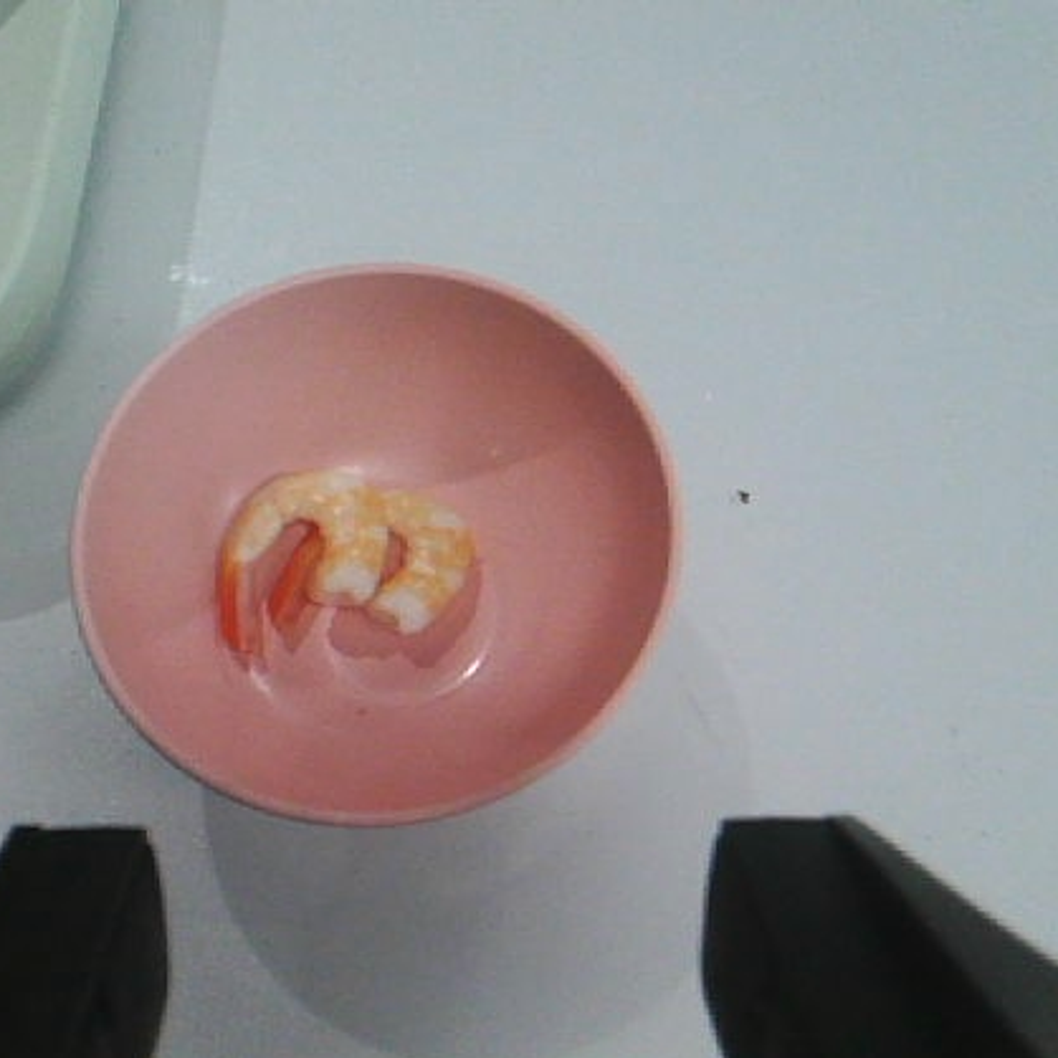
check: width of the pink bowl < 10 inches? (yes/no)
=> Yes.
